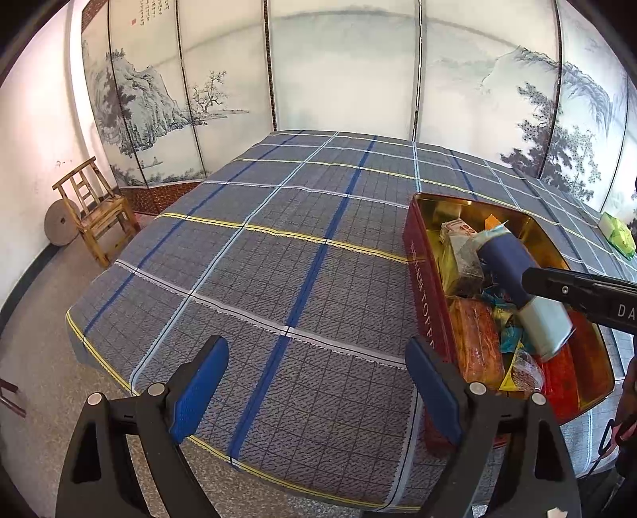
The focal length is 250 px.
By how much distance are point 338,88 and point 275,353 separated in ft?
2.627

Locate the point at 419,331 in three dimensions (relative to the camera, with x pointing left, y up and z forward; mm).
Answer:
(-79, -47, 175)

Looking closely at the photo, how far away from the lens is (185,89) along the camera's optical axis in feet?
2.549

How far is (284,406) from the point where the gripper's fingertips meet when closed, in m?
0.057

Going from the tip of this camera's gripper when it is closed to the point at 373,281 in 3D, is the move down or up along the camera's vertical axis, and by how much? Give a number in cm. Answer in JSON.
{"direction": "up", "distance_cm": 2.6}

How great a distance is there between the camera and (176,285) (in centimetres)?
21.7

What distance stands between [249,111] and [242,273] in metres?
0.850

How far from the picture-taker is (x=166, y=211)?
0.329m

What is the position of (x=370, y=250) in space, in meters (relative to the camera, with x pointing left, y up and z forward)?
(-0.055, 0.021, 0.244)

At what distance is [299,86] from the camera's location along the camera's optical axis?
0.653 m

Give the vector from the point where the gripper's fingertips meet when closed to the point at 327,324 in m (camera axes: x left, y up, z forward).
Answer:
(-0.009, -0.006, 0.055)

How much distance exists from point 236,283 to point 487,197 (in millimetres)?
419

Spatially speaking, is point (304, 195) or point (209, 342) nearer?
point (209, 342)

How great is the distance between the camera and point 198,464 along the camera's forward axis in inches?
4.22

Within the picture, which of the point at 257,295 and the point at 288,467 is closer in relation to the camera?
the point at 288,467

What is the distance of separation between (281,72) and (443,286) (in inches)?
33.28

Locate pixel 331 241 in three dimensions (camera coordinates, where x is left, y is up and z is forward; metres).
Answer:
(-0.015, 0.031, 0.254)

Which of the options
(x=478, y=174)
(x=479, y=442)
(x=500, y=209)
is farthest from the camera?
(x=478, y=174)

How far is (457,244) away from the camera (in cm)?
19.1

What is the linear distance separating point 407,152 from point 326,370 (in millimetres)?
507

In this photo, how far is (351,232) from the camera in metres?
0.265

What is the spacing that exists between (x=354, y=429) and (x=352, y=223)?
8.44 inches

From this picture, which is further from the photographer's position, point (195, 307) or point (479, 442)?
point (195, 307)

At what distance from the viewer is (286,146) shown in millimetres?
510

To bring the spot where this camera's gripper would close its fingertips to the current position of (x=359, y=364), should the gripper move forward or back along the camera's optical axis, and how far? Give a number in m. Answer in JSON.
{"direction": "forward", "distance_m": 0.030}

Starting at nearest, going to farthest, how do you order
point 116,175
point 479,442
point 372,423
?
1. point 479,442
2. point 372,423
3. point 116,175

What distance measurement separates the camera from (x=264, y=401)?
14.3 cm
